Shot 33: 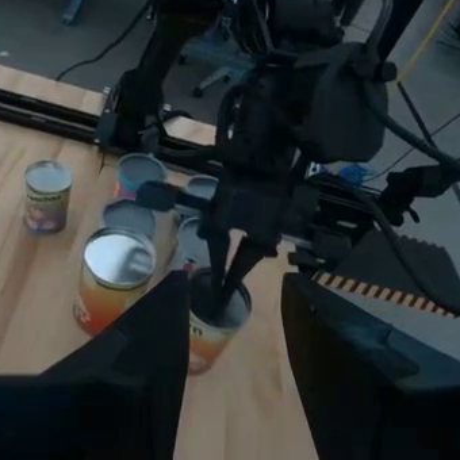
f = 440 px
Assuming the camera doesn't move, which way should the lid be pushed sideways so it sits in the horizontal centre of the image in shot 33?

right

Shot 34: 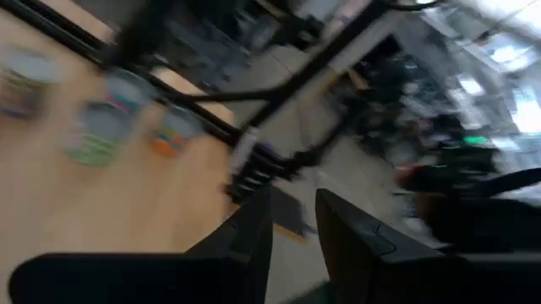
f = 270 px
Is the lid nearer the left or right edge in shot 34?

left

